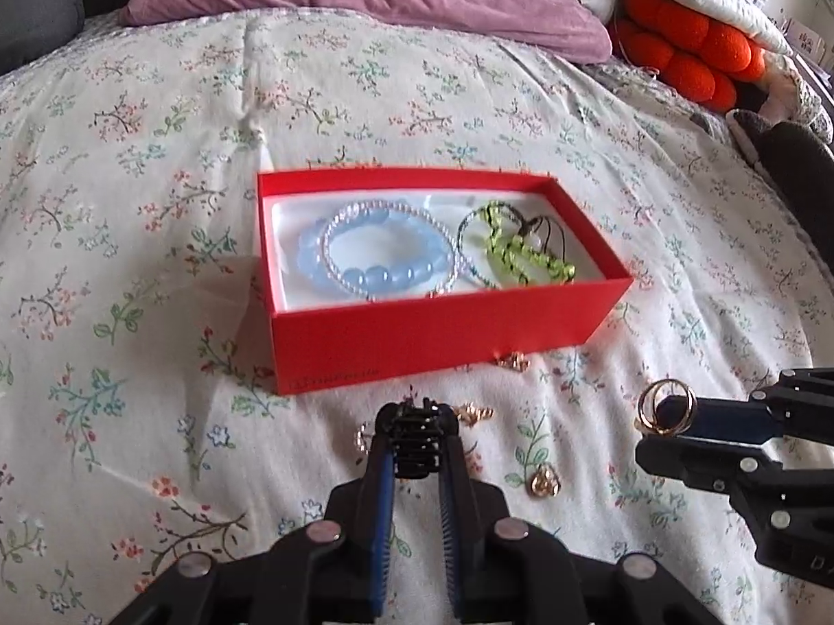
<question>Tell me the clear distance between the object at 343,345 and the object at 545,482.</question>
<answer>5.7cm</answer>
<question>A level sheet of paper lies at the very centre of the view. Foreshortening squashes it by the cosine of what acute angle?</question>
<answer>39°</answer>
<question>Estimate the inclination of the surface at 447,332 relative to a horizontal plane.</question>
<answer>85°</answer>
